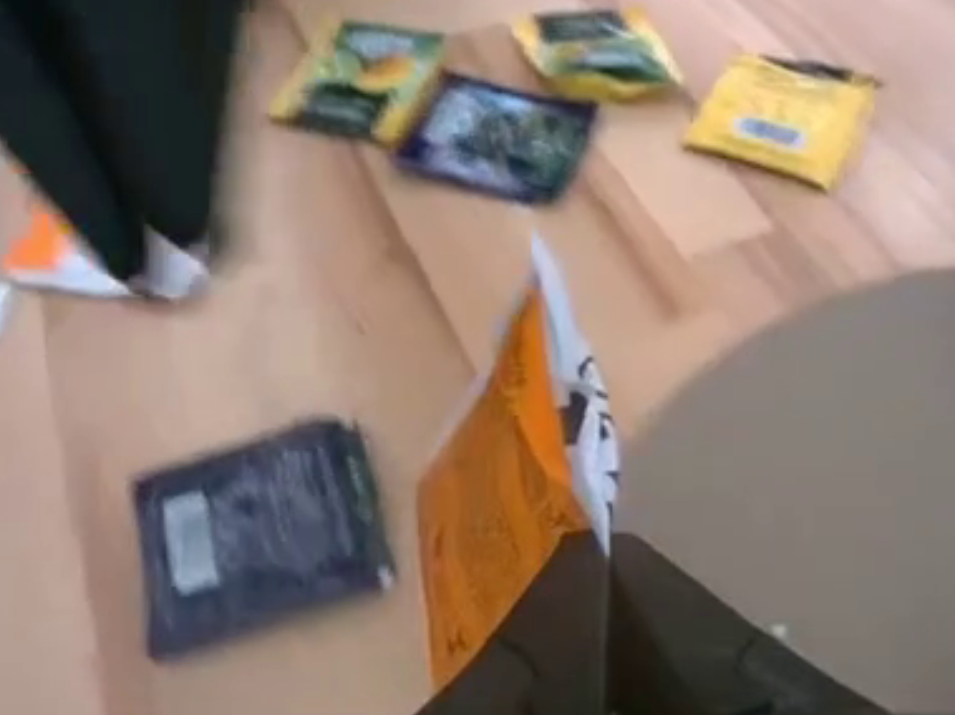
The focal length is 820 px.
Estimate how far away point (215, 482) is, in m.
0.262
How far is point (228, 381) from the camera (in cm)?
28.9
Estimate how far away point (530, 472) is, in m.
0.125
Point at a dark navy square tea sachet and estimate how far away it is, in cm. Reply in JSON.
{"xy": [260, 514], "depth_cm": 25.4}
